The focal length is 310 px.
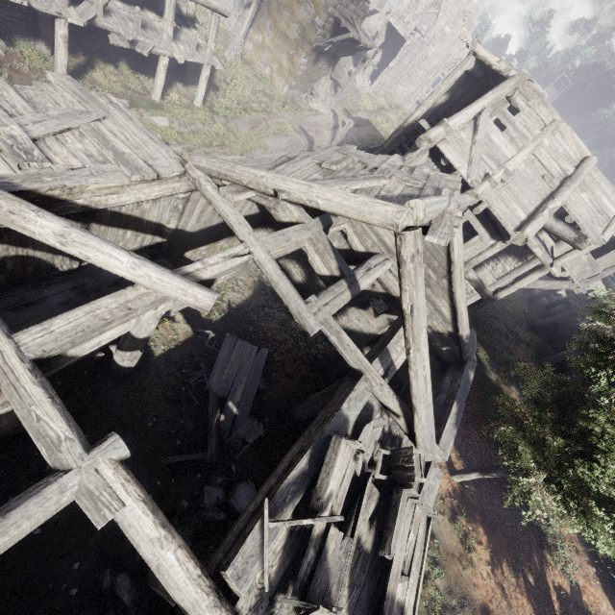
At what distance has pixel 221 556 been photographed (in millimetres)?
4320

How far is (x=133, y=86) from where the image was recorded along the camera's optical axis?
1568 cm

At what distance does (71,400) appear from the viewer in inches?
299

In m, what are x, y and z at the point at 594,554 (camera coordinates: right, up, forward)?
(11.29, -9.74, 12.10)

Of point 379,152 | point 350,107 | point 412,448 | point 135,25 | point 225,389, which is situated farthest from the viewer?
point 350,107

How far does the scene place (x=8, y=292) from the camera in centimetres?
652

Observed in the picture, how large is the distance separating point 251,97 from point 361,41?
8749 mm

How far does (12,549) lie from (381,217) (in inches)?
359

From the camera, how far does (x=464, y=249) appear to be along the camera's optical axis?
1234cm

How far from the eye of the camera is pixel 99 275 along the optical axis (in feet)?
25.2

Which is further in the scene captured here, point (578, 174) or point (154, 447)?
point (578, 174)

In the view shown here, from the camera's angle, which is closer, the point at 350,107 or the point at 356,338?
the point at 356,338

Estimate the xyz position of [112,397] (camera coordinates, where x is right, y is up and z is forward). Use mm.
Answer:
(-5082, -2347, 8031)

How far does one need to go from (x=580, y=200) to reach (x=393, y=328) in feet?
33.0

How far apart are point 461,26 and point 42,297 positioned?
49160 millimetres

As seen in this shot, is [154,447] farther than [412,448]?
Yes

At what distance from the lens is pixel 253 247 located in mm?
7000

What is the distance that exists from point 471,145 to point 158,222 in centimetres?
1104

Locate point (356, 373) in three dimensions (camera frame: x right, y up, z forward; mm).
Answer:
(1177, -1566, 7316)

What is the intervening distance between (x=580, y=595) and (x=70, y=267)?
18.4 meters

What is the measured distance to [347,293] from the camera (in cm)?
811

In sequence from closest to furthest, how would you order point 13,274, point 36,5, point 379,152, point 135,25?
1. point 13,274
2. point 36,5
3. point 135,25
4. point 379,152

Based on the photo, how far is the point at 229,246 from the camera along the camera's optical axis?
1322 cm
